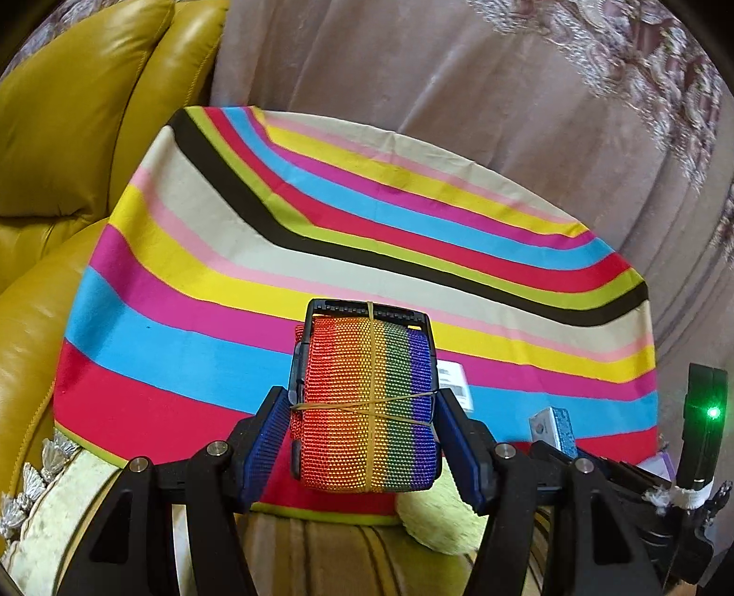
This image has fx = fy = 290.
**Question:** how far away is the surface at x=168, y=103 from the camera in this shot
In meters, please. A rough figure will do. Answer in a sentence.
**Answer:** The distance from the camera to the surface at x=168, y=103 is 0.27 meters.

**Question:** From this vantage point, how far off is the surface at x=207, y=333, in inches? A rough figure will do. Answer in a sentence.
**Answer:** The surface at x=207, y=333 has a depth from the camera of 9 inches.

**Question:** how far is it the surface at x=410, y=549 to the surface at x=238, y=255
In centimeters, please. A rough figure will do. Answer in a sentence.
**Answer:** The vector from the surface at x=410, y=549 to the surface at x=238, y=255 has a length of 33 centimeters.

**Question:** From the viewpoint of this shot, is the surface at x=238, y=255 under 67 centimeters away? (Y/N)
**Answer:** Y

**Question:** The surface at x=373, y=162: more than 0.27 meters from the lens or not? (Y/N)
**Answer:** Y

